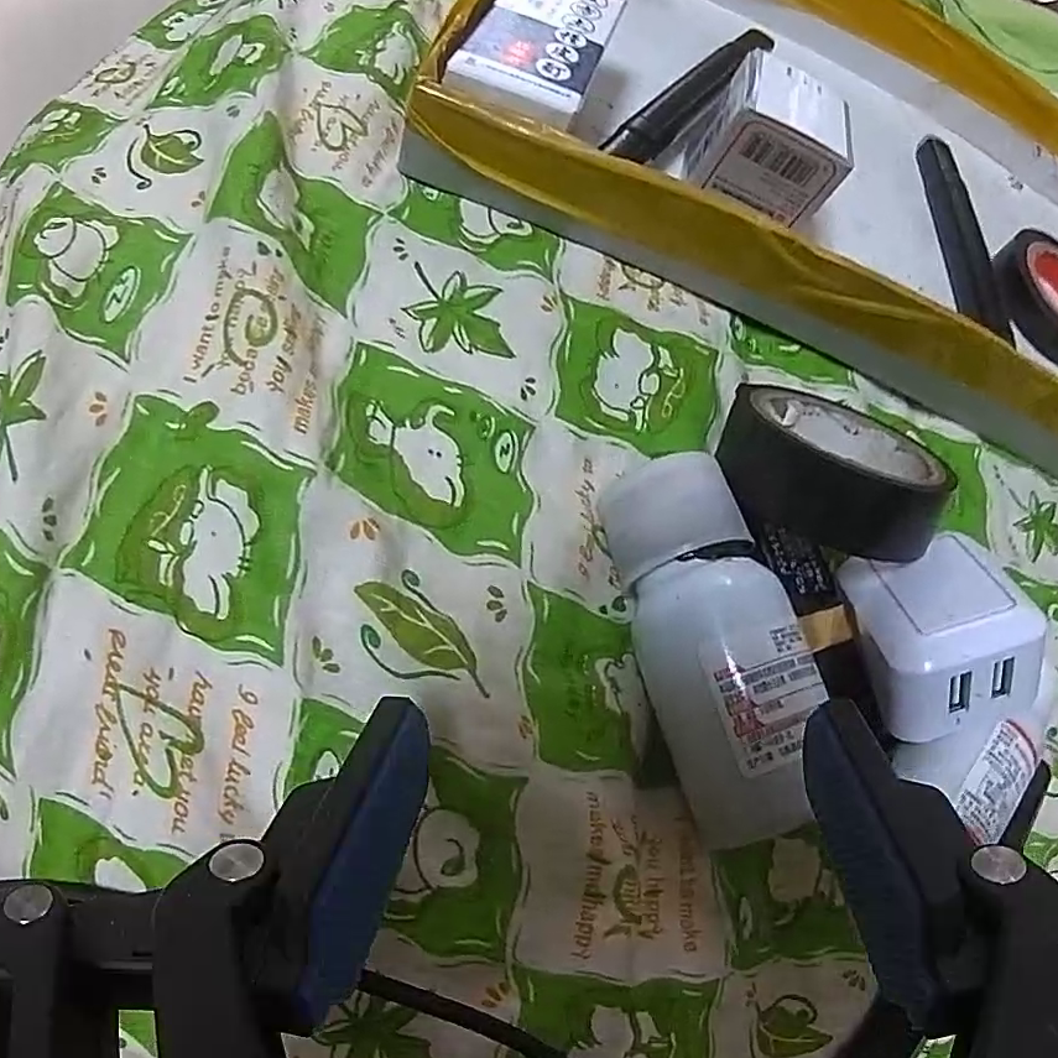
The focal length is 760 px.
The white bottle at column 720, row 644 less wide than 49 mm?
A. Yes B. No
A

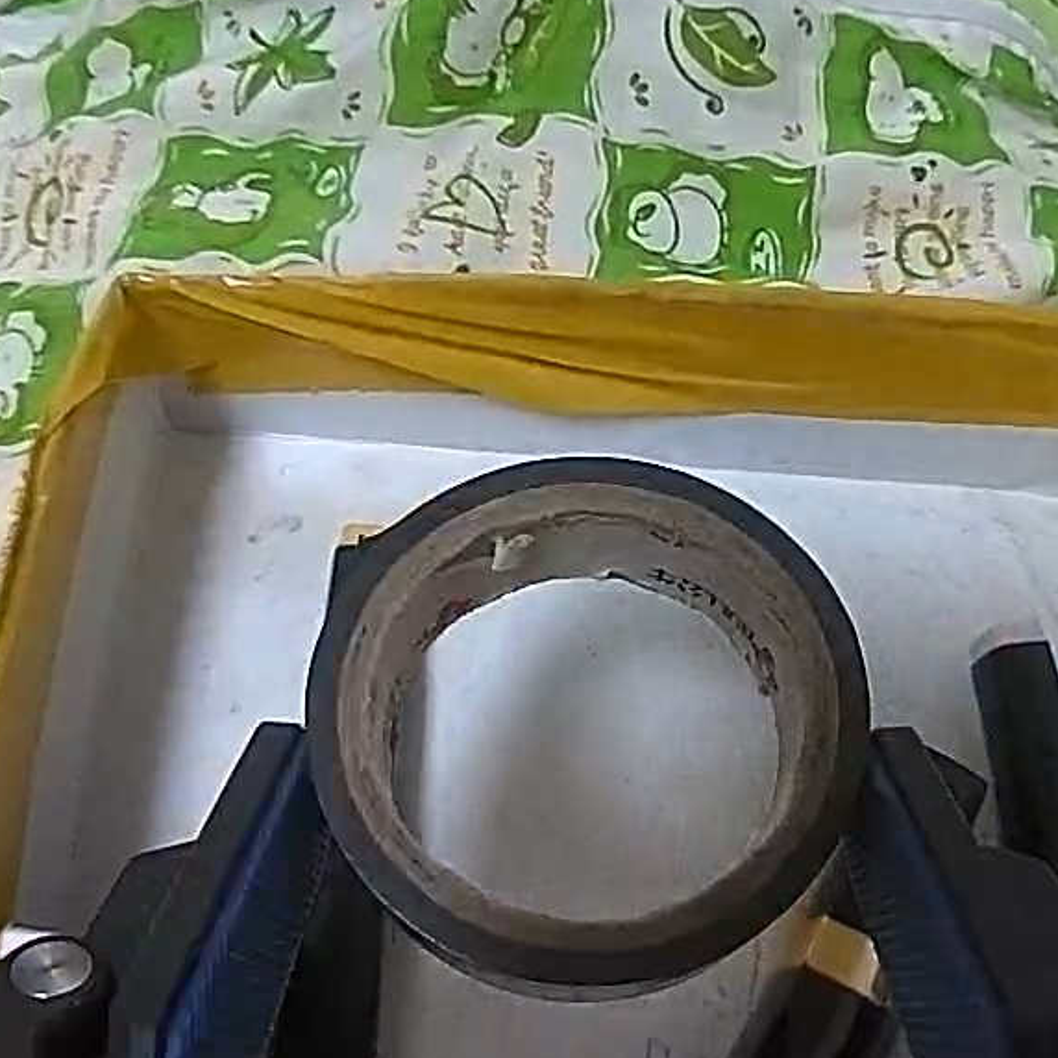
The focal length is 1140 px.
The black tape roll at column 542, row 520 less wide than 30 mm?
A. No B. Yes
A

